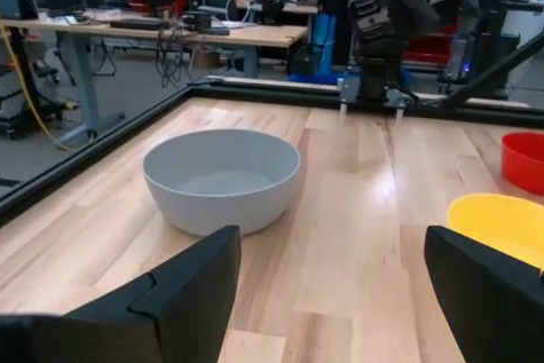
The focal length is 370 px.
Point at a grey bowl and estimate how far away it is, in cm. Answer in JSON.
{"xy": [222, 178], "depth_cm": 44.6}
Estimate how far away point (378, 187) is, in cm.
46.1
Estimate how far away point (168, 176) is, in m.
0.402
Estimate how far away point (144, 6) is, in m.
2.676
